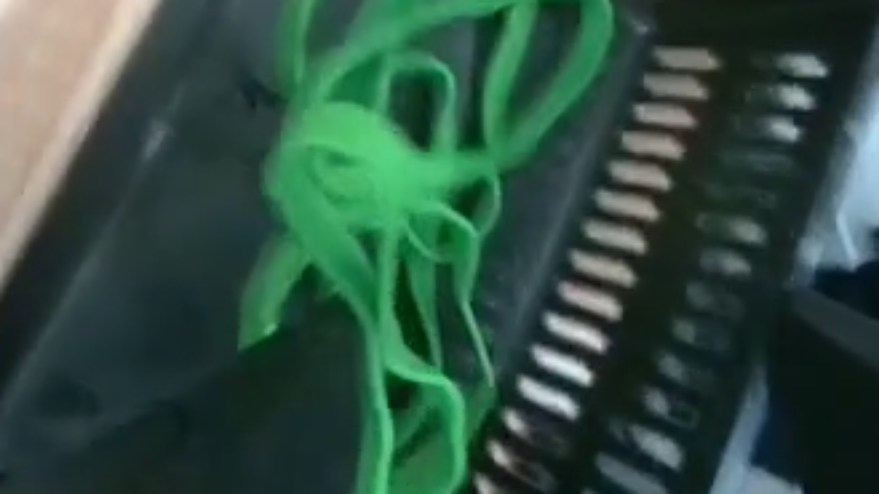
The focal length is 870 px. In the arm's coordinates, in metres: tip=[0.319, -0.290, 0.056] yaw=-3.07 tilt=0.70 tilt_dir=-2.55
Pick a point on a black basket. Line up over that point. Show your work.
Black basket: pixel (639, 260)
Going straight down, the gripper lands at: (385, 276)
Error right in the image ≈ 0.050 m
Error up in the image ≈ 0.000 m
Image right, in the arm's axes = (cos(yaw), sin(yaw)) = (cos(-3.07), sin(-3.07)) = (-0.997, -0.072)
Image up, in the arm's axes = (-sin(yaw), cos(yaw)) = (0.072, -0.997)
Move = error right × image right + error up × image up = 0.050 × (-0.997, -0.072) + 0.000 × (0.072, -0.997) = (-0.050, -0.004) m
Goal = tip + move = (0.319, -0.290) + (-0.050, -0.004) = (0.269, -0.294) m
Length of the move = √((-0.050)² + (-0.004)²) = 0.050 m
Lined up before the move (within 0.02 m)? 0.050 ≥ 0.02, so no
